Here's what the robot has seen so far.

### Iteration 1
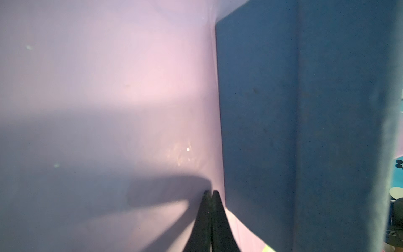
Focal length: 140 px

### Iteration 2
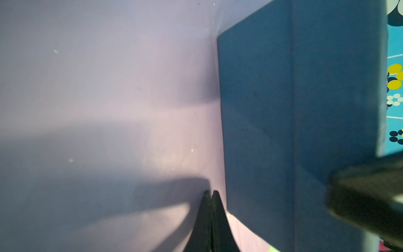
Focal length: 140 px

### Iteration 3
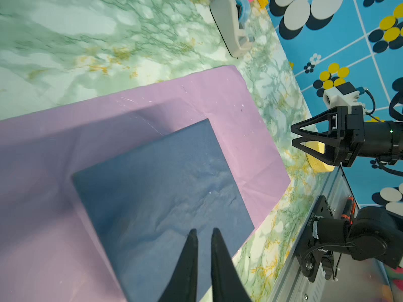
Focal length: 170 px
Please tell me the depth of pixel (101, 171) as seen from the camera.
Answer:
Approx. 12.2cm
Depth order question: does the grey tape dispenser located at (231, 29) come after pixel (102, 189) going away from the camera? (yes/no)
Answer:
Yes
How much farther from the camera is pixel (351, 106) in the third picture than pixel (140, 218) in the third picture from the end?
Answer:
22.5cm
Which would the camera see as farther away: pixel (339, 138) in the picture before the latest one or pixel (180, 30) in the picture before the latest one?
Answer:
Pixel (180, 30) in the picture before the latest one
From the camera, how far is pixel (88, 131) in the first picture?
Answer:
Approx. 5.6cm
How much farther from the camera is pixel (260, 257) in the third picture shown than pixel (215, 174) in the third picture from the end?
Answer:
19.9cm
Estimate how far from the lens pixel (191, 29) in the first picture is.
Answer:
Approx. 7.9cm
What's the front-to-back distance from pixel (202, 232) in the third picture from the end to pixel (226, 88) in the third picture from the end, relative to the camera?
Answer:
Approx. 2.5cm
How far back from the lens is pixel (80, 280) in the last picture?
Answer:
Approx. 16.3cm
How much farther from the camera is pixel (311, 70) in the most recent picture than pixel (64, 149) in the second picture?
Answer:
49.1cm
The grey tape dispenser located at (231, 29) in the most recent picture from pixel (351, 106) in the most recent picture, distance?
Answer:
Approx. 26.5cm
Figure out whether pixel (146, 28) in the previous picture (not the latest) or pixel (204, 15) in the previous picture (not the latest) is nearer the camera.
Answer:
Pixel (146, 28) in the previous picture (not the latest)
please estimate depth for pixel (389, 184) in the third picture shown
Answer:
Approx. 52.9cm
